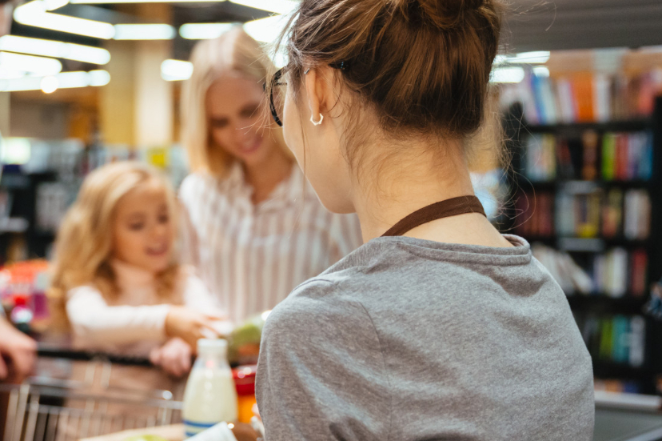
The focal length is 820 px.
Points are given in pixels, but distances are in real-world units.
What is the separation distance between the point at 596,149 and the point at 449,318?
18.7ft

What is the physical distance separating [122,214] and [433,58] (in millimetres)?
2075

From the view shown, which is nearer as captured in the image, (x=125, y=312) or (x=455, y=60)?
(x=455, y=60)

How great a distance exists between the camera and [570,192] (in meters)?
6.21

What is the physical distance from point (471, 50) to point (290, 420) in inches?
15.5

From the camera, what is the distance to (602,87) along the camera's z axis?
601cm

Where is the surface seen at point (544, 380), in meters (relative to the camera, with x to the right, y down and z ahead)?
(0.20, 0.15, 0.78)

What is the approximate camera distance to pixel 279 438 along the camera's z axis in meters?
0.71

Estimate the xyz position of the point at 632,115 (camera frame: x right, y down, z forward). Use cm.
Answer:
(213, -74, 594)

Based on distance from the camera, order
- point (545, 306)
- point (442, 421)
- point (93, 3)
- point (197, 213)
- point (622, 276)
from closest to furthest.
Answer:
point (442, 421) < point (545, 306) < point (197, 213) < point (622, 276) < point (93, 3)

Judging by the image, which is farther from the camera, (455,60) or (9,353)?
(9,353)

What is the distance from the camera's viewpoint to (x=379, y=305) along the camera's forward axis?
719 millimetres

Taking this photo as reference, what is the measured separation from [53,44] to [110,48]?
923mm

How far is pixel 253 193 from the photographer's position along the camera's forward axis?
2.40 meters

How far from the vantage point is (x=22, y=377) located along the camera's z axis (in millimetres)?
2006

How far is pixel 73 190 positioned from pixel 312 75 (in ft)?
24.0

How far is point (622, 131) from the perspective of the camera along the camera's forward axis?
6.09m

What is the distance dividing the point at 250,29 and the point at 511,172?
8.39 ft

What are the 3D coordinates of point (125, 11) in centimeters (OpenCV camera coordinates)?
(-219, -222, 869)

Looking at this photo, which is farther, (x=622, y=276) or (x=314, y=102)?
(x=622, y=276)

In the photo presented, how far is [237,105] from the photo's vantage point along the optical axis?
7.29 ft

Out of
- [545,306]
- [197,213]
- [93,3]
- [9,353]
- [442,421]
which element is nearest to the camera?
[442,421]

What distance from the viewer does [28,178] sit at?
26.8ft
